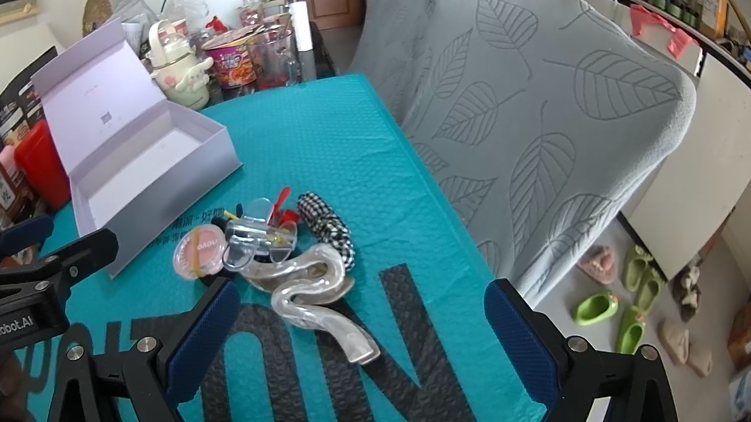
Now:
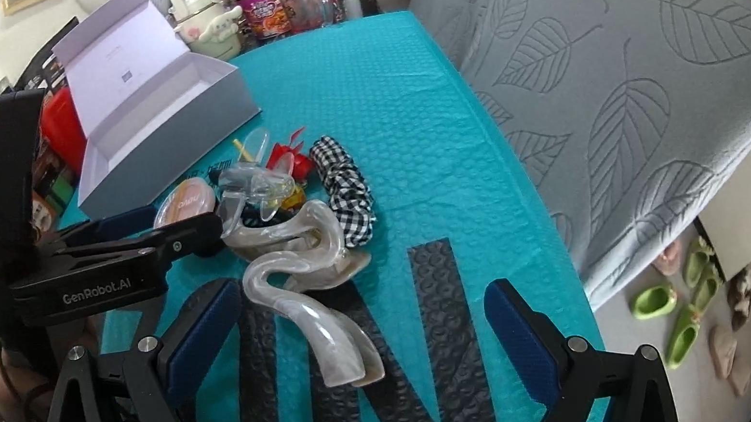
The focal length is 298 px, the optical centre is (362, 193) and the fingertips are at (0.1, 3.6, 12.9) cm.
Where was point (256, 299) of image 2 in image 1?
[287, 314]
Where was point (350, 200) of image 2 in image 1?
[339, 240]
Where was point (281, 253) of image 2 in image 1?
[298, 281]
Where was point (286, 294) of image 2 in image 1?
[308, 308]
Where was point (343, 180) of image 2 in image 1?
[333, 227]
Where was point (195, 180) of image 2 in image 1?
[207, 227]
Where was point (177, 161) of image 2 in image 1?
[173, 207]
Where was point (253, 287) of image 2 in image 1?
[282, 306]
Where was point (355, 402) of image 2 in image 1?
[358, 377]
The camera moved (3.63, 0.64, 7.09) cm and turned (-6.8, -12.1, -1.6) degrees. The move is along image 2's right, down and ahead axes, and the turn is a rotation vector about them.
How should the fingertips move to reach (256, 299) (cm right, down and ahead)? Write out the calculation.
Match in image 1: (287, 314)
Lens distortion: small
Corrected for the turn = (287, 314) rotated by (6.8, 12.1, 1.6) degrees = (350, 270)
Disparity in x = 350 - 256 = 94 px
Pixels from centre = 350 - 362 = -12 px
Depth = (focal length * move right - pixels from centre * move ahead) / disparity = (298 * 3.63 - (-12) * 7.09) / 94 = (1081.74 - (-85.08)) / 94 = 1166.82 / 94 = 12.4 cm
Right of the camera: about -4.8 cm
Down from the camera: about 4.9 cm
Offset = (right, down, depth) - fingertips = (-4.8, 4.9, 12.4) - (0.1, 3.6, 12.9) = (-4.9, 1.3, -0.5) cm
Would the fingertips close on that exact spot? maybe
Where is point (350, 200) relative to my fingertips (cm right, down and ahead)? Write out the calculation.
Match in image 1: (339, 240)
Lens distortion: small
Corrected for the turn = (339, 240) rotated by (6.8, 12.1, 1.6) degrees = (401, 205)
Disparity in x = 401 - 350 = 51 px
Pixels from centre = 401 - 362 = 39 px
Depth = (focal length * move right - pixels from centre * move ahead) / disparity = (298 * 3.63 - 39 * 7.09) / 51 = (1081.74 - 276.51) / 51 = 805.23 / 51 = 15.8 cm
Right of the camera = (x - centre x) * depth / focal length = (350 - 362) * 15.8 / 298 = -0.6 cm
Down from the camera = (y - centre y) * depth / focal length = (200 - 193) * 15.8 / 298 = 0.4 cm
Offset = (right, down, depth) - fingertips = (-0.6, 0.4, 15.8) - (0.1, 3.6, 12.9) = (-0.7, -3.2, 2.9) cm
Would the fingertips close on that exact spot? no
